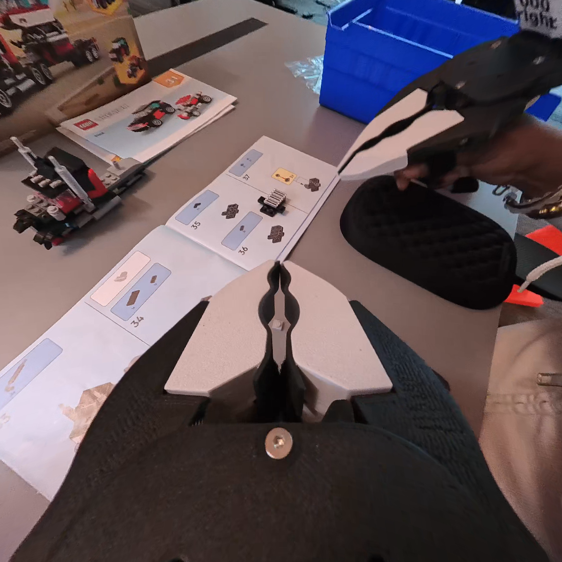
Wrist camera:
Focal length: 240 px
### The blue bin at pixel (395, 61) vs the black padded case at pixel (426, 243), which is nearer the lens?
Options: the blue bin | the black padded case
the black padded case

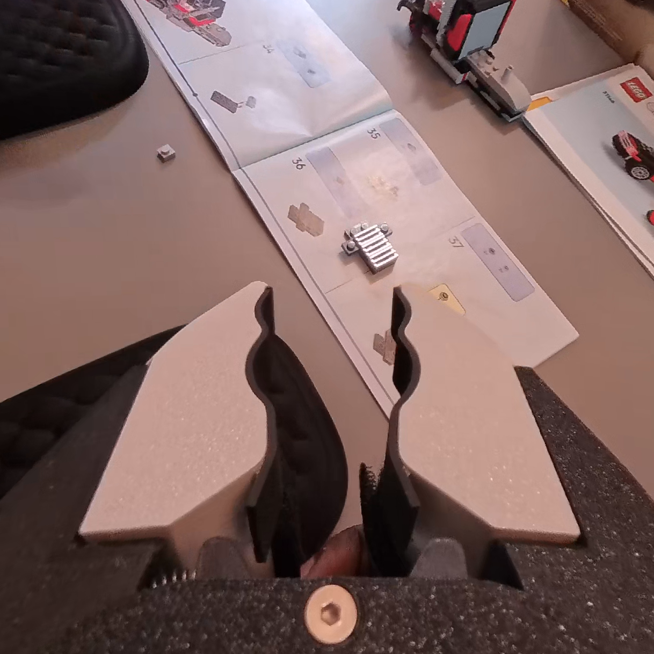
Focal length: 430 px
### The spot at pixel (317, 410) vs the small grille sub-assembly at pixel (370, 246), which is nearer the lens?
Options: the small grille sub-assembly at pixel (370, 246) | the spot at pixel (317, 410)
the spot at pixel (317, 410)

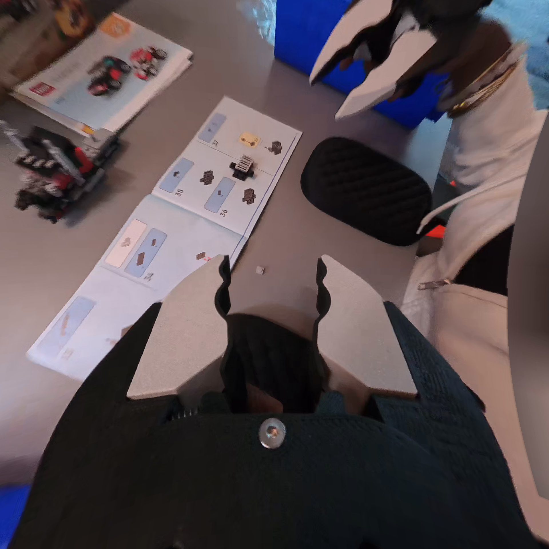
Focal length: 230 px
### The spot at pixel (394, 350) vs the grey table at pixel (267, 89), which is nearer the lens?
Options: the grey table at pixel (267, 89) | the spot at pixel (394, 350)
the spot at pixel (394, 350)

